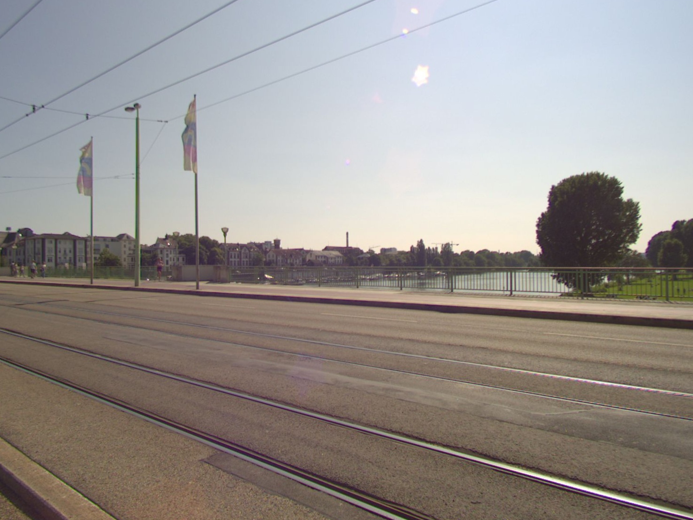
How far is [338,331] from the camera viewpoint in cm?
1009

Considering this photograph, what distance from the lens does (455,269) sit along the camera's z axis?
2052 cm

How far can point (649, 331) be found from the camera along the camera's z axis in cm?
1083

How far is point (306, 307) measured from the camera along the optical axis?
1650cm

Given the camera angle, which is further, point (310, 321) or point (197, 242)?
point (197, 242)

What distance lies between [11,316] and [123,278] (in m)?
26.5

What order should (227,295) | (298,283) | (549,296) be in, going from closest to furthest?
(549,296) < (227,295) < (298,283)

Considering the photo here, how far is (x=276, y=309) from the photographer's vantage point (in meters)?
15.6

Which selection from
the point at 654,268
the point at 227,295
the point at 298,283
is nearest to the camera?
the point at 654,268

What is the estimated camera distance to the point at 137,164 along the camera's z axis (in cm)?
2721

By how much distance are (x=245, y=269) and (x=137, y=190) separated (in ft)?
26.1

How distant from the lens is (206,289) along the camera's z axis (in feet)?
82.1

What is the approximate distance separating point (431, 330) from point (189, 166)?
16839 millimetres

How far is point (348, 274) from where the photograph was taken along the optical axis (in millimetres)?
23930

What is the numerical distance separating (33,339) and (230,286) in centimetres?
1869

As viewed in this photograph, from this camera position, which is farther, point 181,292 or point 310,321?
point 181,292

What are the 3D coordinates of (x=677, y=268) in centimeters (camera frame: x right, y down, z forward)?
(1061, 25, 1627)

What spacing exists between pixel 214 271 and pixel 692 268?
23746 millimetres

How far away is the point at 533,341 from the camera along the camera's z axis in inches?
354

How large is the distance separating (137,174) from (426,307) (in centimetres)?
2021

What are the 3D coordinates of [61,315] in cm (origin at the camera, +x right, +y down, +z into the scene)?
(-795, 150, 1244)

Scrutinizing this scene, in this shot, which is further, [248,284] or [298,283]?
[248,284]

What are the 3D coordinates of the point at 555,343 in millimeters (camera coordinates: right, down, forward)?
(3698, 1453, 8808)
